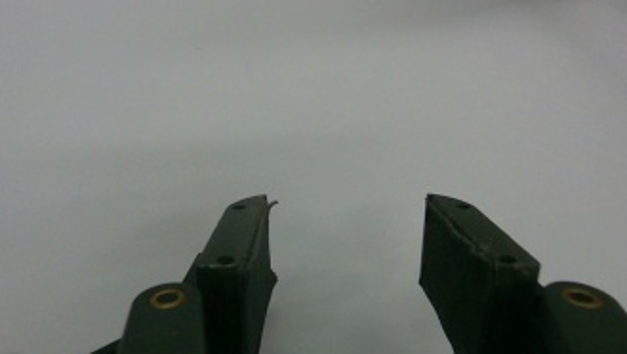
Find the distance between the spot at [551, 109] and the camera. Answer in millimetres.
~205 millimetres
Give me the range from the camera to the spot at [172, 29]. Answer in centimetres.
~18.2 centimetres
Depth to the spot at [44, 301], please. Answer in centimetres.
~10.9 centimetres
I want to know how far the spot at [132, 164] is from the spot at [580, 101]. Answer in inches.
~8.4 inches
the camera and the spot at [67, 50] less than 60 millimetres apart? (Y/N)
N
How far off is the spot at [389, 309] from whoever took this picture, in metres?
~0.128 metres
